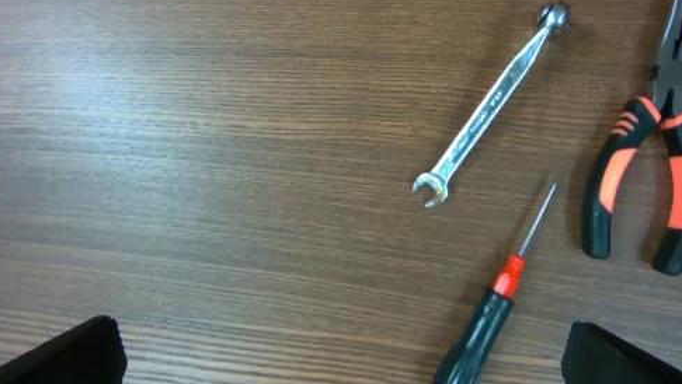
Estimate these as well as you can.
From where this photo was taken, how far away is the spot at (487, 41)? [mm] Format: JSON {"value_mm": 267}
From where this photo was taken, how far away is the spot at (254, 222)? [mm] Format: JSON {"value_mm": 288}
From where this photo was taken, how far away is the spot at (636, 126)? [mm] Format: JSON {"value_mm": 239}
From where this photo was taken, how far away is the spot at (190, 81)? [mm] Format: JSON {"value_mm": 295}
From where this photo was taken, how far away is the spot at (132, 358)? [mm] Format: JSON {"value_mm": 299}
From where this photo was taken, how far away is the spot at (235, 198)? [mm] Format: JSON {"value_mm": 290}
